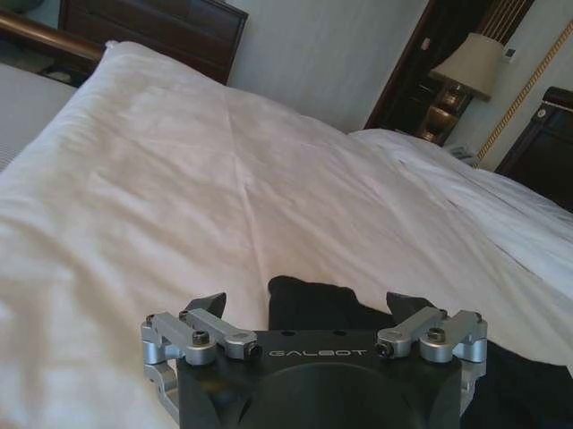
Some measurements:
Comparing how far pixel (272, 229) and pixel (303, 60) are from the camera, the farther is pixel (303, 60).
Checking the black shirt near (313, 314) against pixel (367, 65), the farther from the camera turns out to be pixel (367, 65).
Of pixel (378, 147) and pixel (452, 90), the camera is closer to pixel (378, 147).
From the lens, pixel (486, 96) is about 226 centimeters away.
The camera sees pixel (386, 98) at a depth of 351 centimeters.
